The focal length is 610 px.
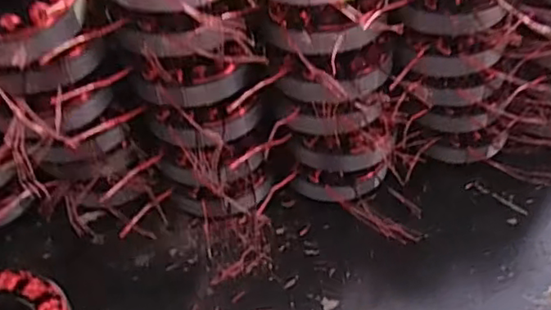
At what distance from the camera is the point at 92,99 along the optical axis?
0.417 m

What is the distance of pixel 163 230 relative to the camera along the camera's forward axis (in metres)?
0.475

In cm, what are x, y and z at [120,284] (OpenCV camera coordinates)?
(-10.8, 9.2, 44.5)

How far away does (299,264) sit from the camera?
0.444 meters

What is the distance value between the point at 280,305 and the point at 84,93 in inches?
7.51

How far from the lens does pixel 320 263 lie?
443mm

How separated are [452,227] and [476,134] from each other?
79 millimetres

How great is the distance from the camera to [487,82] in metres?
0.431

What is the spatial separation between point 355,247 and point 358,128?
9.0cm

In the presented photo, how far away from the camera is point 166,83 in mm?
402

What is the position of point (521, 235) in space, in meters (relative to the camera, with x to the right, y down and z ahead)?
(0.186, 0.061, 0.444)

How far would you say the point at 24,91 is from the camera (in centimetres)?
37.1

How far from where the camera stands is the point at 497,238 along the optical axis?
0.446m

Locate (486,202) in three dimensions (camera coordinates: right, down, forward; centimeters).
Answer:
(16.7, 3.8, 46.8)

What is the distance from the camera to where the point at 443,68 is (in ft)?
1.355
